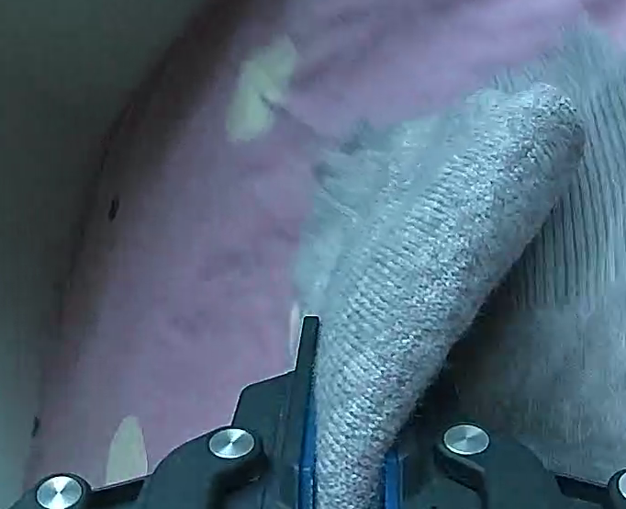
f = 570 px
1. I'm trying to figure out if the point at (441, 96) or the point at (342, 111) is closer to the camera. Which? Answer in a sentence.
The point at (441, 96) and the point at (342, 111) differ in depth, and the closer of them is the point at (441, 96).
2. What's the z-distance of the point at (185, 24) from the camera (millimeters)? A rough figure will do. Answer in a sentence.
The point at (185, 24) sits 781 mm from the camera.
3. distance camera the point at (39, 67)
I need it in millimeters. A rough figure will do. Answer in a sentence.
The photo places the point at (39, 67) at a depth of 925 mm.
4. Tell me how far into the scene the point at (70, 153) sits, measured from the camera. I need it in millimeters. A rough figure will do. Answer in a sentence.
The point at (70, 153) has a depth from the camera of 1080 mm.
5. I'd like to know the distance between the point at (70, 153) and the point at (441, 96). I need it in millimeters. A rough figure will do. Answer in a sentence.
Taking depth into account, the point at (70, 153) and the point at (441, 96) are 991 mm apart.
6. Does the point at (362, 17) fall at a range of less than 600 mm from the camera?
Yes
7. how far the point at (342, 111) from the point at (614, 355)
I need it in millimeters. A rough figure will do. Answer in a sentence.
The real-world distance between the point at (342, 111) and the point at (614, 355) is approximately 262 mm.
8. From the camera, how far is the point at (614, 355) (millimeters)? A rough figure will do. Answer in a sentence.
From where the picture was taken, the point at (614, 355) is about 140 mm away.
